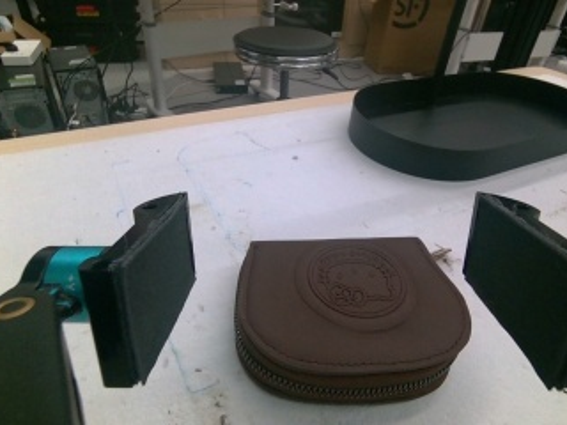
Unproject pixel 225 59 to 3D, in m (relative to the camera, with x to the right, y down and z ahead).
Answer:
(-0.343, -0.921, 2.319)

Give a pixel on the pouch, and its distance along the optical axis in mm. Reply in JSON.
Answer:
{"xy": [351, 314], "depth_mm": 173}

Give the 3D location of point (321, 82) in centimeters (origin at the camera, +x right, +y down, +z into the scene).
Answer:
(23.5, -79.5, 234.0)

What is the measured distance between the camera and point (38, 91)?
1.225 metres

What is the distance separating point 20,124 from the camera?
1.250 m

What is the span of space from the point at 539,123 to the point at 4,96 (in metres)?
1.405

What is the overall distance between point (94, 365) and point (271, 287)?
8.8cm

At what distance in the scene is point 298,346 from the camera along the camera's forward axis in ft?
0.523

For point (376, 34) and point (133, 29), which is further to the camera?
point (376, 34)

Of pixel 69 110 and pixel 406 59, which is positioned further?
pixel 406 59

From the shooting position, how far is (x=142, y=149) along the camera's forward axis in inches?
13.25

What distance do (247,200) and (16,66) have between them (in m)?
1.445

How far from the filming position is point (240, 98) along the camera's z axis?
6.800 feet

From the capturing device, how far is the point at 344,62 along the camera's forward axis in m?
2.732

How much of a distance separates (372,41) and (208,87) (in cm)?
126.9

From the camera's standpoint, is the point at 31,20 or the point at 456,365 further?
the point at 31,20

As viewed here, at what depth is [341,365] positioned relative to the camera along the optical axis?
6.03 inches

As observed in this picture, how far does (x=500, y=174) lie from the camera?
33.5 cm
